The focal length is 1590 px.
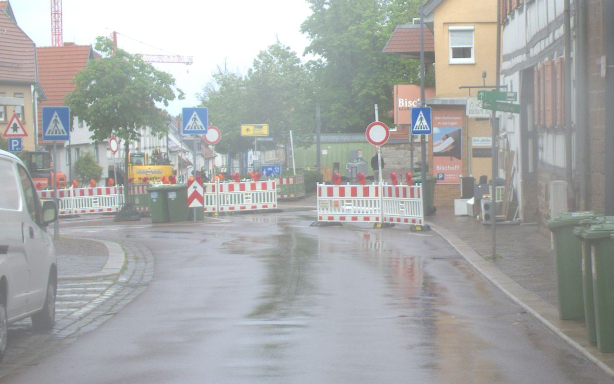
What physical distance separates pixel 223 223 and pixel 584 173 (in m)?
18.7

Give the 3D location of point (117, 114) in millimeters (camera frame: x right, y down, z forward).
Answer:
(-5691, -2312, 48133)

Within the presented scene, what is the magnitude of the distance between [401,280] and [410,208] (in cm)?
198

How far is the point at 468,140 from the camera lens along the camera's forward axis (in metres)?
51.4

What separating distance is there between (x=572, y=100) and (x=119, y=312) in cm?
1224

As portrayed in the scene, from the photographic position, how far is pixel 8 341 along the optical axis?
1328 cm

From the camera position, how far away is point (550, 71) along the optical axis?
32651 mm

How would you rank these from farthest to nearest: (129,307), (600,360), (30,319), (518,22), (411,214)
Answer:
(518,22)
(411,214)
(129,307)
(30,319)
(600,360)

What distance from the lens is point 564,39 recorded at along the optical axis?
30.7 meters

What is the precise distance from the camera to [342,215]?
40.2 meters

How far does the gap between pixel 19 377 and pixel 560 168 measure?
792 inches

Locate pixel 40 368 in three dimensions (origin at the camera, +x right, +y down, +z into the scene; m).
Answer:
(-2.22, 1.46, 13.39)

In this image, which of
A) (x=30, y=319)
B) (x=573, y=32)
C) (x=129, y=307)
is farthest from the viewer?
(x=573, y=32)

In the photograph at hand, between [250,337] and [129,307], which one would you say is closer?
[250,337]

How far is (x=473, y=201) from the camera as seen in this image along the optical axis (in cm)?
4280

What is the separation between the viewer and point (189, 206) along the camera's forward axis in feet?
148

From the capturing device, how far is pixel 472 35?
51.1m

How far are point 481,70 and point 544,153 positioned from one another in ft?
47.2

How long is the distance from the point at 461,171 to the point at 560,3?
67.2 feet

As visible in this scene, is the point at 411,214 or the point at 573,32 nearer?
the point at 573,32

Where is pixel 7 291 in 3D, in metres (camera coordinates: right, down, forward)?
(-2.45, 0.81, 13.11)

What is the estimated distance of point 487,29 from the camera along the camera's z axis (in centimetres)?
5092

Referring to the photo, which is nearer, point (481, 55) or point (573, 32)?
point (573, 32)
